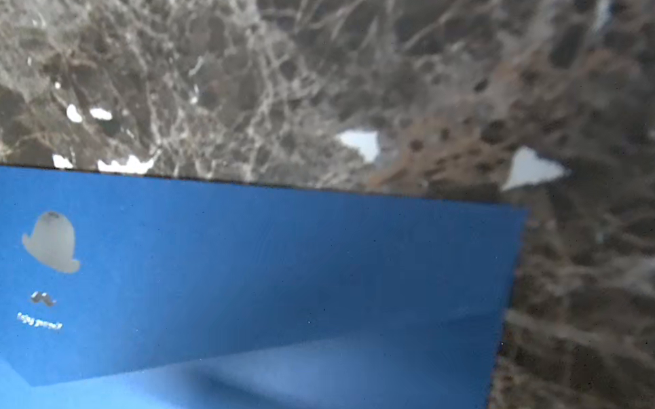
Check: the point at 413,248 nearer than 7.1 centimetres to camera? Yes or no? No
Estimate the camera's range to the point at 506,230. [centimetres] Estimated at 8.8 centimetres.
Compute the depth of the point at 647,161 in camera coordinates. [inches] Roughly 3.3 inches.
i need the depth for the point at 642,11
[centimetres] Around 8.2 centimetres.
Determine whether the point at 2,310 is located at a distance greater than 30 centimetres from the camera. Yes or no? No
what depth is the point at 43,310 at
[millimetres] That's 124 millimetres.
